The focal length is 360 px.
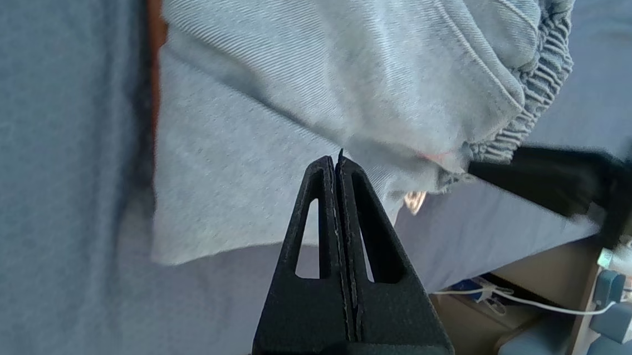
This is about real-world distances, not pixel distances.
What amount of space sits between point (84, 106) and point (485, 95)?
233mm

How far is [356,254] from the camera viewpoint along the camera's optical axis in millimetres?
89

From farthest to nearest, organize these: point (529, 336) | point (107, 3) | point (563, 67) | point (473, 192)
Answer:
point (529, 336)
point (473, 192)
point (563, 67)
point (107, 3)

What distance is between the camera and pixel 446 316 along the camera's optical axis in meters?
1.385

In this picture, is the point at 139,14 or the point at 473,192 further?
the point at 473,192

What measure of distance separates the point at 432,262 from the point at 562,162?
0.196m

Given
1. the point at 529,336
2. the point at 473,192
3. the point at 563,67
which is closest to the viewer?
the point at 563,67

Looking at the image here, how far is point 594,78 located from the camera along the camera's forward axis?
0.524 meters

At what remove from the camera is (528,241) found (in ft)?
1.754

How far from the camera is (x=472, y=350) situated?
126.9cm

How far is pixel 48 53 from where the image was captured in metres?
0.146

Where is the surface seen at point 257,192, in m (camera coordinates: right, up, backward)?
(-0.031, -0.008, -0.189)

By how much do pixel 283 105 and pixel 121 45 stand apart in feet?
0.260

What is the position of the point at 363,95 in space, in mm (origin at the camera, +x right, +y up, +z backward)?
(27, 46, -208)

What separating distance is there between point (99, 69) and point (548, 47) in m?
0.277

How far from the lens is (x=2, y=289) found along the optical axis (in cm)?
17.1

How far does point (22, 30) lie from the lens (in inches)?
5.47

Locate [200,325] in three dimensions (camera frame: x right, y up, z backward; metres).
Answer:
(-0.082, -0.105, -0.252)

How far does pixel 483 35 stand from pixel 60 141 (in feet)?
0.847

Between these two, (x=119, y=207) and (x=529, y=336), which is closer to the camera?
(x=119, y=207)

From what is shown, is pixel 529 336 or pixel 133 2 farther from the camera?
pixel 529 336

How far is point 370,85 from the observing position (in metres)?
0.205

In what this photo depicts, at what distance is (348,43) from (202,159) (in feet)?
0.322
